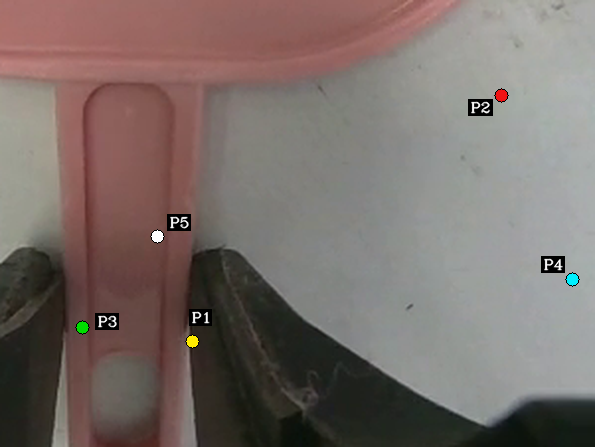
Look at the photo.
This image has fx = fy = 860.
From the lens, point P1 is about 14.0 cm away.
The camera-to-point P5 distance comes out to 14.3 cm.
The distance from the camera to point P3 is 14.7 cm.
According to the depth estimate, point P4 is 16.2 cm from the camera.
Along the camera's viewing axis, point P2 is 14.4 cm out.
